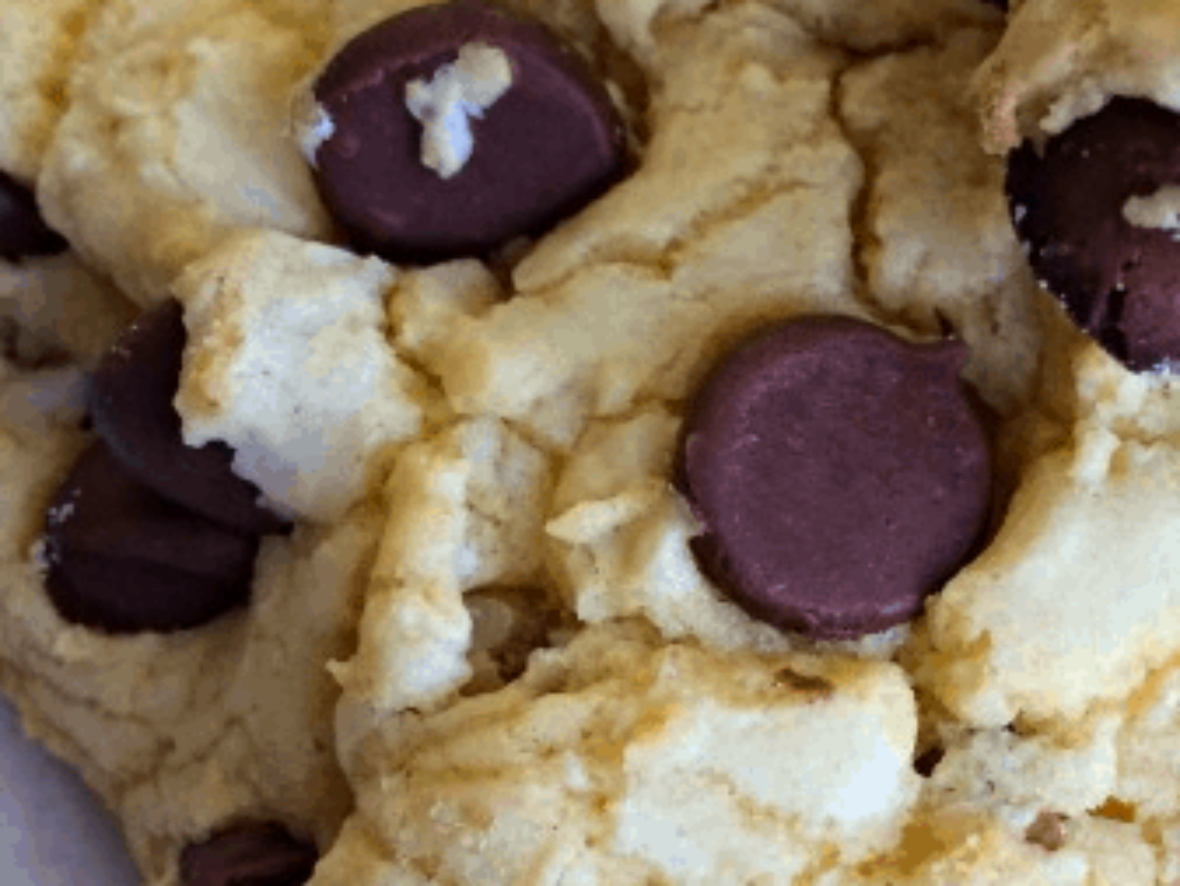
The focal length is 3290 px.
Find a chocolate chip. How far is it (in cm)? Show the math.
Location: (835, 474)
Endpoints: (800, 632), (870, 323)
Size in pixels = sqrt((870 - 800)^2 + (632 - 323)^2) = 317 px
Real size: about 1.1 cm
Distance from the camera = focal length * real size / size in pixels = 3290 * 1.1 / 317 = 11.4 cm
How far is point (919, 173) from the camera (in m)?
0.11
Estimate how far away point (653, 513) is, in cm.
11.0
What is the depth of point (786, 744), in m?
0.11
